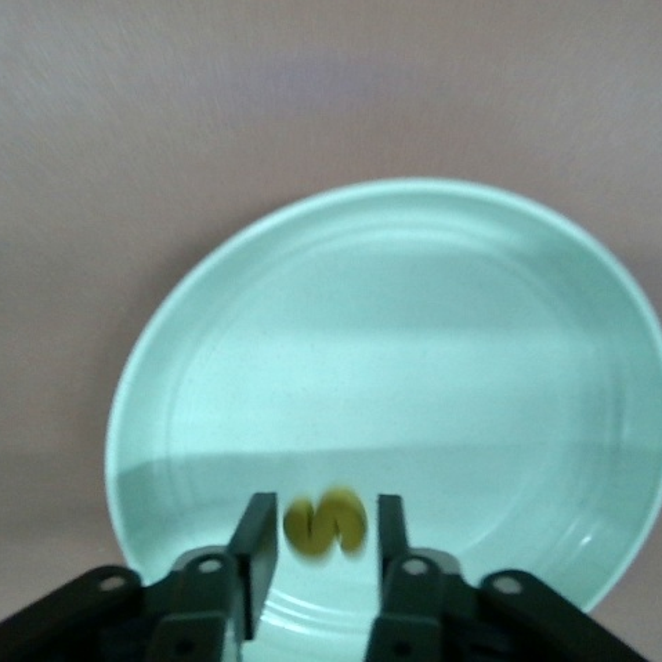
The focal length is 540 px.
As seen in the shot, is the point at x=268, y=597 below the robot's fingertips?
Yes.

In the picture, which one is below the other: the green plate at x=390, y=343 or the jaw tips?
In the picture, the jaw tips are below the green plate at x=390, y=343.

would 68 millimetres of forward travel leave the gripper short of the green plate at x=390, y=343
No.

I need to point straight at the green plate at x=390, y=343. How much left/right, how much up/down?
The horizontal and vertical correction to target the green plate at x=390, y=343 is 21 millimetres right and 52 millimetres up.

